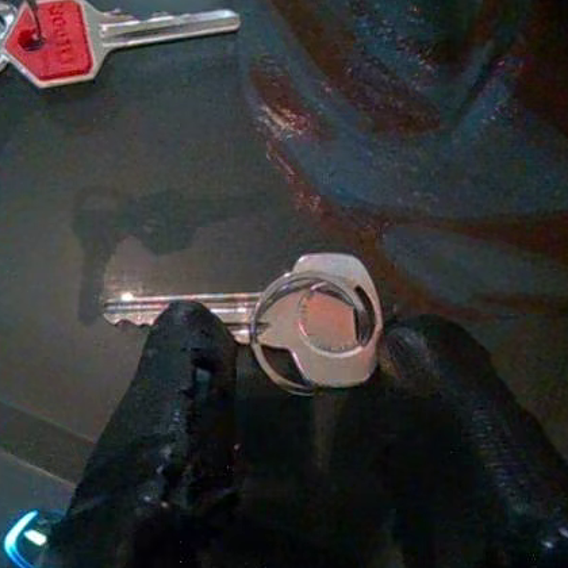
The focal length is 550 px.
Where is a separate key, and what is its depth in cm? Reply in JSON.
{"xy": [81, 34], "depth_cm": 12.7}
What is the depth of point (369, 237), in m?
0.116
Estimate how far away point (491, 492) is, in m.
0.063
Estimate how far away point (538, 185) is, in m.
0.109
